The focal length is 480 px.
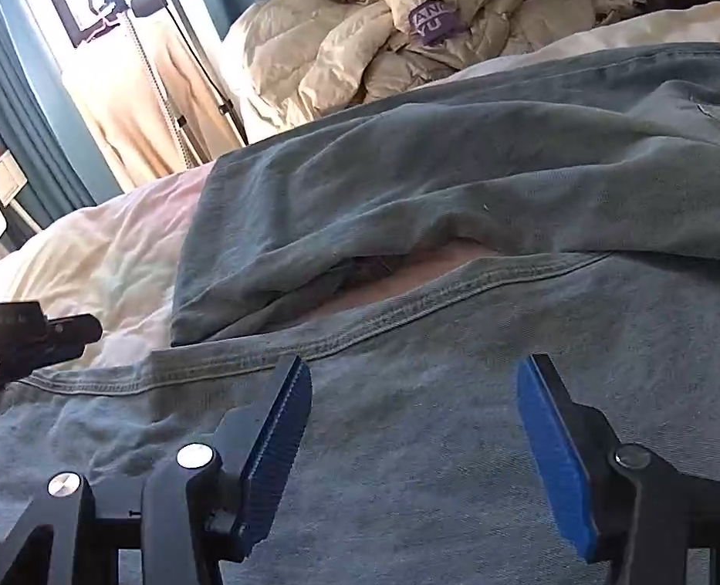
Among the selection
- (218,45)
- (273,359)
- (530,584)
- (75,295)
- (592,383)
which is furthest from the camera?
(218,45)

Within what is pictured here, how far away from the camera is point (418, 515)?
199 mm

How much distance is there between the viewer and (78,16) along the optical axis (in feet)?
4.34

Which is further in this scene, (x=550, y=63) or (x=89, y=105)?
(x=89, y=105)

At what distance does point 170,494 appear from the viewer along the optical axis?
0.07m

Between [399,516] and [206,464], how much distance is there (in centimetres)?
15.1

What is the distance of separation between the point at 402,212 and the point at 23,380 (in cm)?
39.7

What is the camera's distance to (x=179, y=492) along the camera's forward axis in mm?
72

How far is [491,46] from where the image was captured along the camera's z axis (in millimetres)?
817

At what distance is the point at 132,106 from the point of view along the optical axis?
3.905 ft

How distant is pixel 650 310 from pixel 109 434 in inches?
13.95

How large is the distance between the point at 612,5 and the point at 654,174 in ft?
3.04

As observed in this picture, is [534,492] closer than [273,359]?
Yes

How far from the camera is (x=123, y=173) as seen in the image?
1.24 m

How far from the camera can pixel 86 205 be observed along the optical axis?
1.62 m

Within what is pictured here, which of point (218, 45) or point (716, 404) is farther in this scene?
point (218, 45)

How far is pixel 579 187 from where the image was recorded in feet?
0.83

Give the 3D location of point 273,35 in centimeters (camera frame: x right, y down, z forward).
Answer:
(-21.2, -58.1, 95.8)

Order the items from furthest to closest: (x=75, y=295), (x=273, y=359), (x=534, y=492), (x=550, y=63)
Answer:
(x=75, y=295)
(x=550, y=63)
(x=273, y=359)
(x=534, y=492)

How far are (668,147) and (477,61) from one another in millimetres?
724

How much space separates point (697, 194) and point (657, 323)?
0.244ft

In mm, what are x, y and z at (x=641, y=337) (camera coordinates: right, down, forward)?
(139, 26, 205)

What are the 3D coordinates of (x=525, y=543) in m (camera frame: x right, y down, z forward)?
(0.065, 0.106, 0.167)
